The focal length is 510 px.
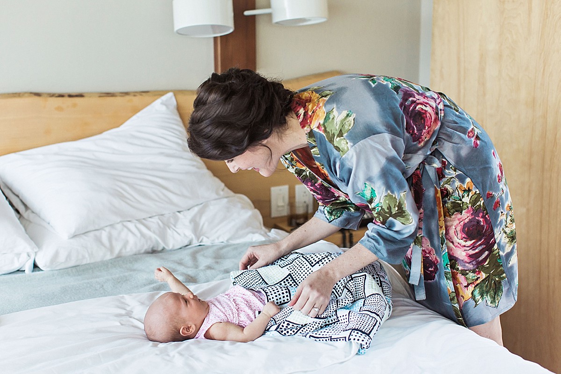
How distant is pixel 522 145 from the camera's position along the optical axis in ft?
6.24

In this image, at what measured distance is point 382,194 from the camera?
1.07m

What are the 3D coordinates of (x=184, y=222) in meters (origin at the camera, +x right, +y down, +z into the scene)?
(-0.37, 0.14, 1.96)

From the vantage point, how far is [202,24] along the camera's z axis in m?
2.12

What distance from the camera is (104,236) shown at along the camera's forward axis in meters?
1.79

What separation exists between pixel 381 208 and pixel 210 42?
1.59 m

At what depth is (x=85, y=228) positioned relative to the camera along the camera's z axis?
177 cm

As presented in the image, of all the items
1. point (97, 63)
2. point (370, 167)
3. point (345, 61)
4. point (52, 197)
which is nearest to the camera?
point (370, 167)

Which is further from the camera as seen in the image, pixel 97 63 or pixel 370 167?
pixel 97 63

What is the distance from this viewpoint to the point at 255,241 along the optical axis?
1.92 m

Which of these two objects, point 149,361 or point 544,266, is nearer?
point 149,361

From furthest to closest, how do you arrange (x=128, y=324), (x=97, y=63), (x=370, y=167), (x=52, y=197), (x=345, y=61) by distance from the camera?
1. (x=345, y=61)
2. (x=97, y=63)
3. (x=52, y=197)
4. (x=128, y=324)
5. (x=370, y=167)

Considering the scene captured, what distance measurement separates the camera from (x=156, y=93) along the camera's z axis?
2.31 m

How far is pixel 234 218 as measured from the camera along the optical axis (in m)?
2.04

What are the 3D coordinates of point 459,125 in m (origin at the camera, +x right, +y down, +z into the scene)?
(0.44, -0.15, 1.24)

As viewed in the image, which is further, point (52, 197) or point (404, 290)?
point (52, 197)

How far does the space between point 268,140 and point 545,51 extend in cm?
116

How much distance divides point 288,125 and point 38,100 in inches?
53.2

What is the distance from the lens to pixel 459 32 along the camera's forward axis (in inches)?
83.1

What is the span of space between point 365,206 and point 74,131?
1468mm

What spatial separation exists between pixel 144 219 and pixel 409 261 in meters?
1.02

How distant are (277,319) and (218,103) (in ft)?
1.71

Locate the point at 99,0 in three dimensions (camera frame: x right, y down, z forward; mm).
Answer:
(-765, -788, 2156)
